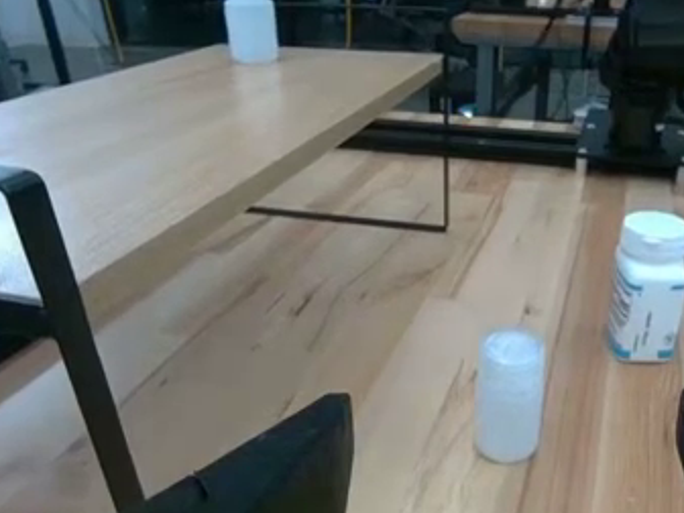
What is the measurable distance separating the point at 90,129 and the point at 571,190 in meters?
0.47

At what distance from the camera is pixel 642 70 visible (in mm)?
640

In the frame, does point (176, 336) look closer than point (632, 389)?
No

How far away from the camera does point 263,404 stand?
0.38 meters

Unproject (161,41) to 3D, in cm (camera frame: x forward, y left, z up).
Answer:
(469.0, 114.6, 139.8)

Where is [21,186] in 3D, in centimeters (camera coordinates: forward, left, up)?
(17.2, 7.5, 1.6)

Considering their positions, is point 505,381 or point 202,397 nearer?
point 505,381

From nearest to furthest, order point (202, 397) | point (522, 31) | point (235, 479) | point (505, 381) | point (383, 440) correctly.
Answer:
point (235, 479) → point (505, 381) → point (383, 440) → point (202, 397) → point (522, 31)

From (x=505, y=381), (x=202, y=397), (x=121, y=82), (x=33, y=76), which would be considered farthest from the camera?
(x=33, y=76)

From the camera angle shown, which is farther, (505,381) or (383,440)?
(383,440)

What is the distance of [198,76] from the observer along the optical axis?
0.47 m

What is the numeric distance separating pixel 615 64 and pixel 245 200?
524 mm

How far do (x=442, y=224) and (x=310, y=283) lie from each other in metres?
0.15

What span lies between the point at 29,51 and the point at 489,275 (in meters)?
4.48

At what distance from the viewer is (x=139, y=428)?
37.1 cm

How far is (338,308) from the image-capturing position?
1.550 feet

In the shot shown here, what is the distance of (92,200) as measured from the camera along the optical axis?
0.834 feet

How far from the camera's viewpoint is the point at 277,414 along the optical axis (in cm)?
37.0

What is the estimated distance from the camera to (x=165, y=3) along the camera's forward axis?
4.60 m

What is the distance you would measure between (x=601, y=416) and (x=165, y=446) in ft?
0.76

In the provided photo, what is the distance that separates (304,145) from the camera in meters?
0.31

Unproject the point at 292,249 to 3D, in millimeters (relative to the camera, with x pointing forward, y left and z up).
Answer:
(569, 39, 5)

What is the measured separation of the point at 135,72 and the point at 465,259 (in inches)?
10.69
